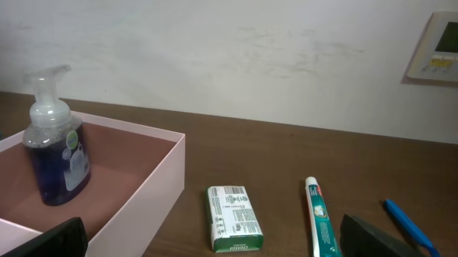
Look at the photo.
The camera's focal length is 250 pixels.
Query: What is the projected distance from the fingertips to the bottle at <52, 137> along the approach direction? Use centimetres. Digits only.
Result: 19.6
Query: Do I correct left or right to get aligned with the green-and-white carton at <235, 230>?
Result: right
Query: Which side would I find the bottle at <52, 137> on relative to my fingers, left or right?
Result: left
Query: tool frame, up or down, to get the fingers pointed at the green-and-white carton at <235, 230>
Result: down
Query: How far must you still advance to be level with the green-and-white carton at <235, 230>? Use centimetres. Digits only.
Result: 14.2
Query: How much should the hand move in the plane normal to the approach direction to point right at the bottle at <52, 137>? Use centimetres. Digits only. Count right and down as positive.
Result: (-18.3, 4.9)
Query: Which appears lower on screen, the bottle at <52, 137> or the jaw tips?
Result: the jaw tips
